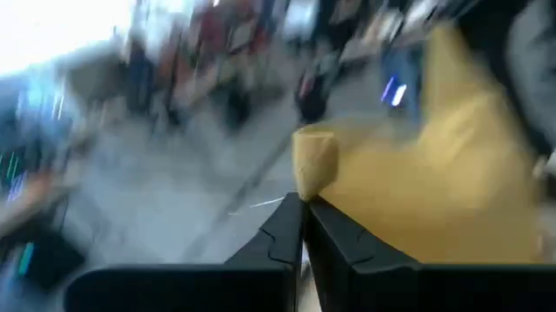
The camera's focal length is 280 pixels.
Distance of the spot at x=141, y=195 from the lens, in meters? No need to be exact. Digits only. 3.0
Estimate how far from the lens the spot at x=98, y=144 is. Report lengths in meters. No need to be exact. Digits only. 3.1
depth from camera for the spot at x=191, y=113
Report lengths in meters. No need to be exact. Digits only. 3.3
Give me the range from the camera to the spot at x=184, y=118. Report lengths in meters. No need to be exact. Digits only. 3.3
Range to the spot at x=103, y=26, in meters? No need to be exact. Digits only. 2.9
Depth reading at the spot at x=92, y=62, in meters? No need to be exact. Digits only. 3.0
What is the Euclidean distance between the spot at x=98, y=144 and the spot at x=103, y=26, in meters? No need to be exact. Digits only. 1.2
